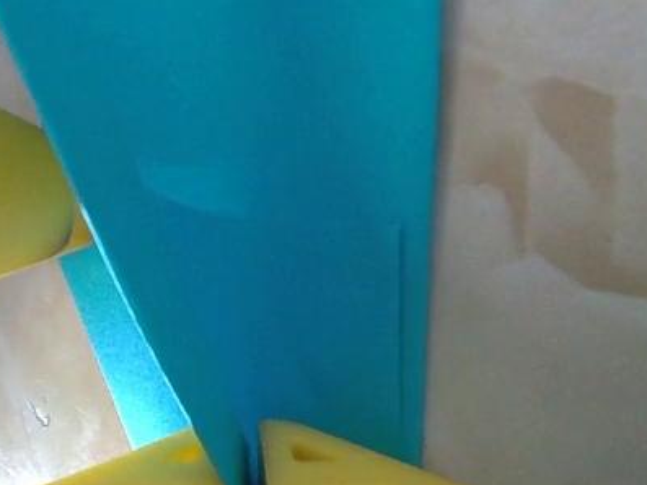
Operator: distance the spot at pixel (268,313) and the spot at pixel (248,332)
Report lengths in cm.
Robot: The direct distance between the spot at pixel (268,313) and the spot at pixel (248,332) works out to 0.4 cm.
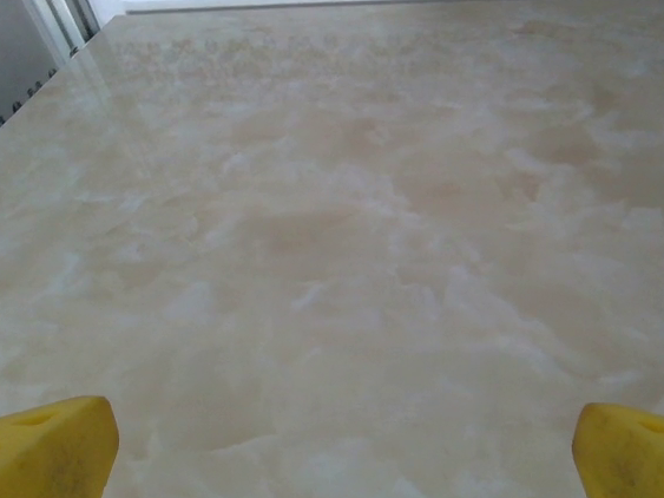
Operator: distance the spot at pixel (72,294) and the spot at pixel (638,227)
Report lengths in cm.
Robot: The direct distance between the spot at pixel (72,294) and the spot at pixel (638,227) works out to 25.4 cm.
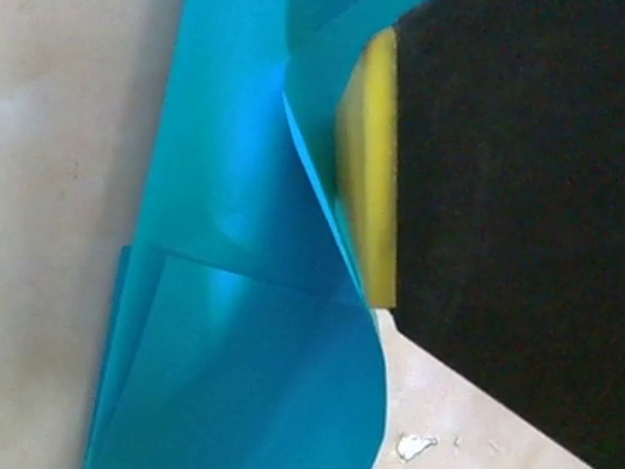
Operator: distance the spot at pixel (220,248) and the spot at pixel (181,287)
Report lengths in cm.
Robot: The direct distance between the spot at pixel (220,248) and the spot at pixel (181,287) works out to 0.9 cm.
